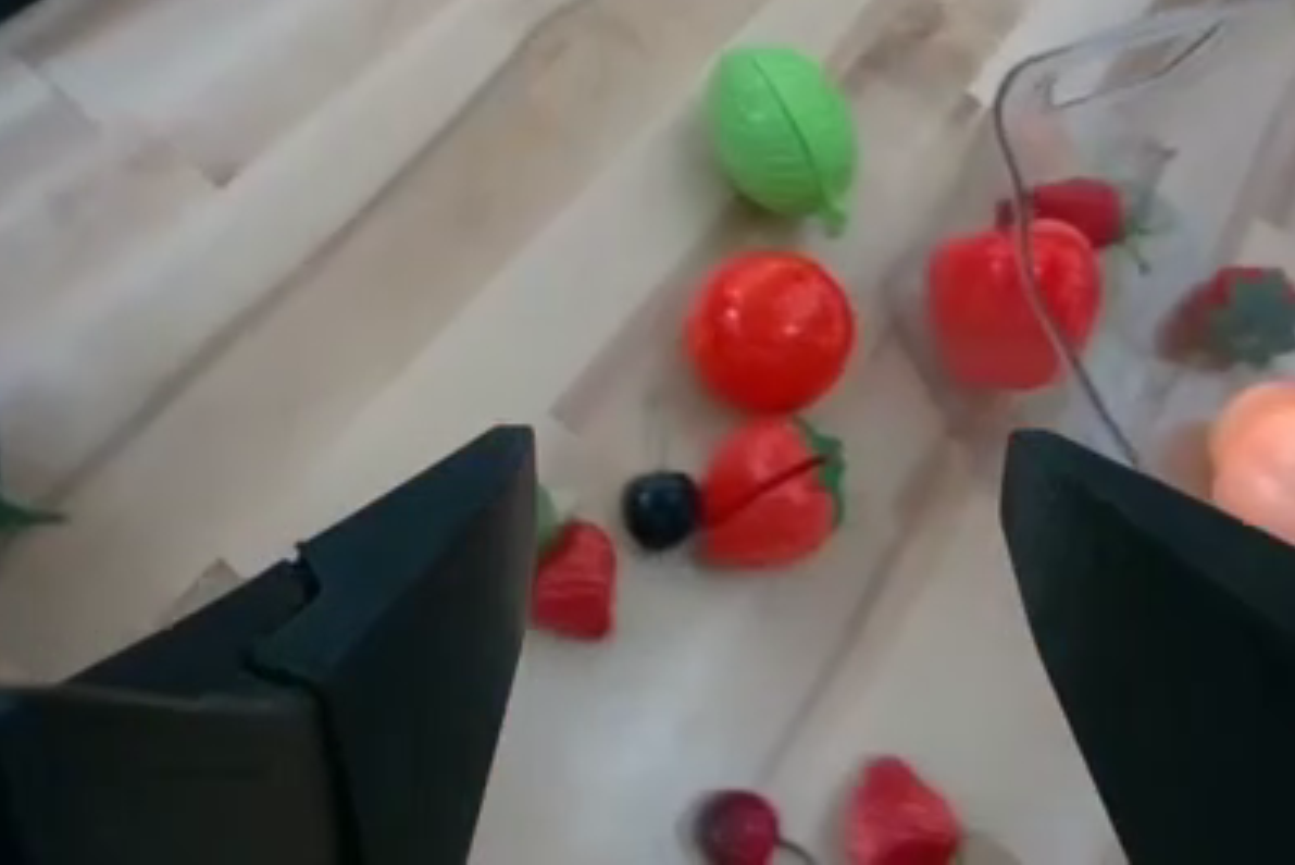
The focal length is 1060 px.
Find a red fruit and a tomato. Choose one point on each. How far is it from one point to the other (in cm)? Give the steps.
Red fruit: at (898, 817), depth ≈ 29.1 cm
Tomato: at (774, 324), depth ≈ 33.0 cm
Offset across the image ≈ 13.8 cm
Depth offset = 33.0 − 29.1 = 3.9 cm
Total distance = √(offset across the image² + depth offset²) = √(13.8² + 3.9²) = 14.3 cm
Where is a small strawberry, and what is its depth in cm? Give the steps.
Pixel: (1231, 328)
Opposite edges: (1236, 266), (1236, 363)
Apparent size = 363 − 266 = 97 px
Real size ≈ 3.7 cm
Depth = focal length × real size / apparent size = 1060 × 3.7 / 97 = 40.4 cm
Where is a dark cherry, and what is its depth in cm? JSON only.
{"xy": [657, 491], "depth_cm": 32.0}
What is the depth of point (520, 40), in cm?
40.2
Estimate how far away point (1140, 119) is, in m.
0.458
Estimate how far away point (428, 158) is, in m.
0.372
